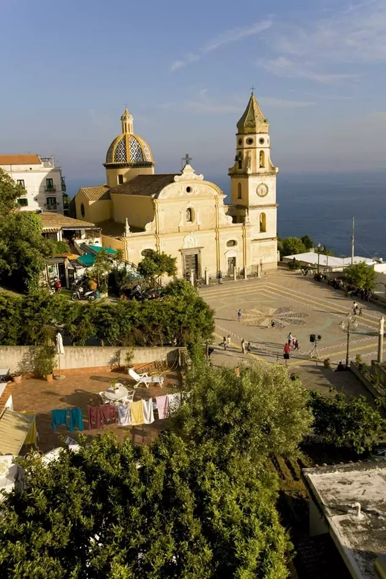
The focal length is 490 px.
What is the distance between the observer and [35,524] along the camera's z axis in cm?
797

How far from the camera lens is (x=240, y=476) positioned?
9484mm

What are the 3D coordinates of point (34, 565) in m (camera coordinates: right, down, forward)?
(-2.32, 4.04, 7.14)

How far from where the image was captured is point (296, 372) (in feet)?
77.1

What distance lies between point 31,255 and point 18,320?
7.97 m

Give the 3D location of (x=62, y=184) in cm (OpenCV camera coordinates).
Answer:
(-1409, -1141, 5272)

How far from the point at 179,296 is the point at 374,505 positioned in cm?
1461

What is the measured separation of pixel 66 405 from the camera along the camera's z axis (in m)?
17.6

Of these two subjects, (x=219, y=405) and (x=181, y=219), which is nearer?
(x=219, y=405)

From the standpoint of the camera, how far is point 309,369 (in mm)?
23891

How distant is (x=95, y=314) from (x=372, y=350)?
14.9m

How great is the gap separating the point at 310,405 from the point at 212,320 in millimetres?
8540

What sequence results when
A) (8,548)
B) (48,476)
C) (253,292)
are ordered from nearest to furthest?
(8,548)
(48,476)
(253,292)

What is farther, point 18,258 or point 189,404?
point 18,258

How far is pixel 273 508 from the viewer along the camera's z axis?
902 centimetres

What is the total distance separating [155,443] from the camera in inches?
406

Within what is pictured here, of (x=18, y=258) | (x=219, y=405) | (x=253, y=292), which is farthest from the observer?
(x=253, y=292)

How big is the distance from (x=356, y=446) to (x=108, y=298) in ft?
64.8

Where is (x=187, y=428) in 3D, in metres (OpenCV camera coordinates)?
(-0.15, 3.55, 12.42)

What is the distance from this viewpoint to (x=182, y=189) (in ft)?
134

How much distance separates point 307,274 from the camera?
146 feet

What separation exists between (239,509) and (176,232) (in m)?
34.0
